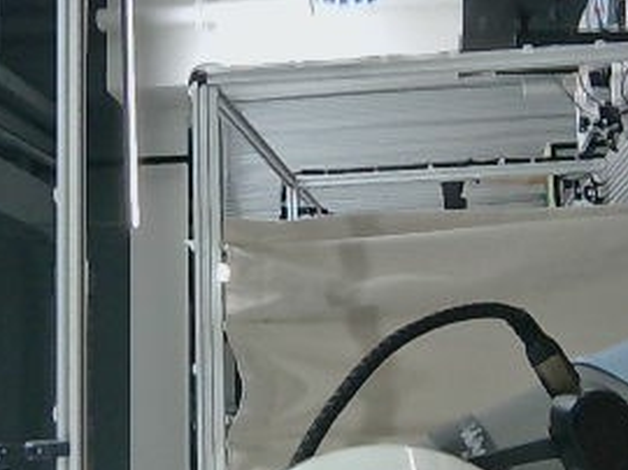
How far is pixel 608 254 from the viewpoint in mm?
1892

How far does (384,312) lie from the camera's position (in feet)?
6.394

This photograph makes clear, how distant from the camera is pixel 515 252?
6.298ft

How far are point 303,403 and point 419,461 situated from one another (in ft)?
5.915

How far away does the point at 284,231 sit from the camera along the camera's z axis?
1993 millimetres

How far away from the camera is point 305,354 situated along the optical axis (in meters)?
1.969

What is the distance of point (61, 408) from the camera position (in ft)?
4.558

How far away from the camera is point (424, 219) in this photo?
1.959 m

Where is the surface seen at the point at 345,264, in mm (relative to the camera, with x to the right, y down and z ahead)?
(58, 53, 1970)

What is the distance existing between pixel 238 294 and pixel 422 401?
38.9cm

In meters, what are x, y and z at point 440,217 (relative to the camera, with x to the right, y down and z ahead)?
(0.231, -0.032, 1.953)

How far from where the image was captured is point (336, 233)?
197.7 cm

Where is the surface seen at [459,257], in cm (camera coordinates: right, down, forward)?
(26.2, 4.0, 193.7)

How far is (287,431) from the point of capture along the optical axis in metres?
1.958
